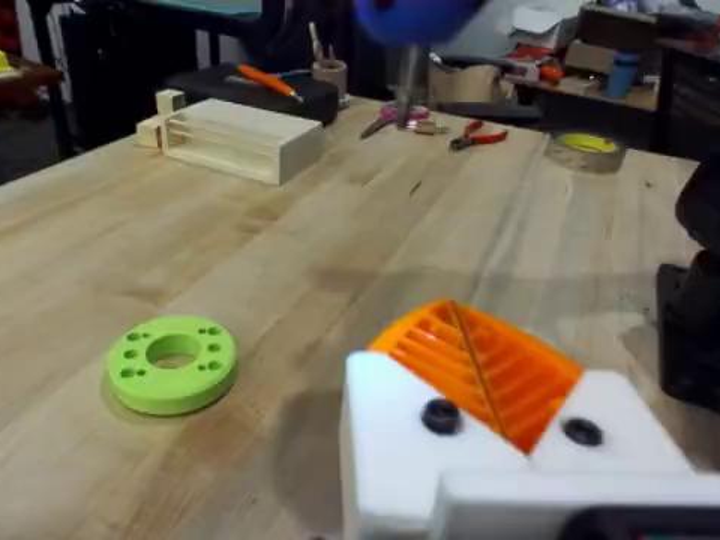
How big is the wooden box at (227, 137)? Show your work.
Real size ≈ 21.3 cm
Opposite edges: (163, 123), (318, 158)
Apparent size = √((318 - 163)² + (158 - 123)²) = 159 px
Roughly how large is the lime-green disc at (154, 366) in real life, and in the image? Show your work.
Real size ≈ 8.6 cm
Opposite edges: (107, 366), (234, 366)
Apparent size = 234 - 107 = 127 px
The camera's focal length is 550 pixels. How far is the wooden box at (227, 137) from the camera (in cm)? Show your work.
Depth = focal length · real size / apparent size = 550 · 21.3 / 159 = 73.7 cm
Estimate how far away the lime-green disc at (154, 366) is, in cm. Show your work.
Depth = focal length · real size / apparent size = 550 · 8.6 / 127 = 37.2 cm
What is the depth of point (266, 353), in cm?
42.1
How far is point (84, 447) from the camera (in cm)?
33.9
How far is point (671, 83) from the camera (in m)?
1.332
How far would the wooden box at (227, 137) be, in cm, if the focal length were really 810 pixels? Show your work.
Depth = focal length · real size / apparent size = 810 · 21.3 / 159 = 108.5 cm
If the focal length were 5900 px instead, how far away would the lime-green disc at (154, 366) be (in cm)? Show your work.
Depth = focal length · real size / apparent size = 5900 · 8.6 / 127 = 399.5 cm
